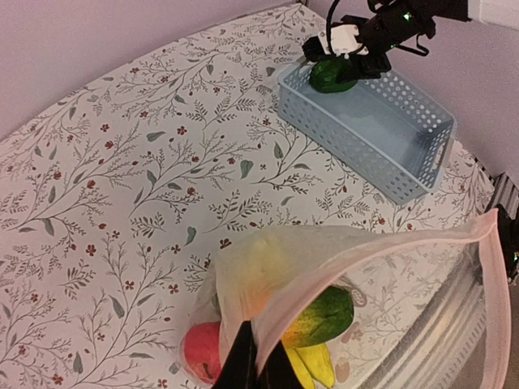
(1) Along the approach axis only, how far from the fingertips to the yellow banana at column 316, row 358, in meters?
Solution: Something like 0.07 m.
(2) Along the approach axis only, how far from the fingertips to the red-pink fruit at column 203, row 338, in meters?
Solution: Something like 0.10 m.
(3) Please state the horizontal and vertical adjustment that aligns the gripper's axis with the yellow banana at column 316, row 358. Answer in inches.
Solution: You'd move 2 in to the right and 6 in down.
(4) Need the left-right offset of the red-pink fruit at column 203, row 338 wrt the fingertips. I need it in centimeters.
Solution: Roughly 6 cm to the left.
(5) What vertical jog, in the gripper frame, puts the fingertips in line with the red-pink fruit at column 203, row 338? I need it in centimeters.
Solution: The gripper should go 16 cm down.
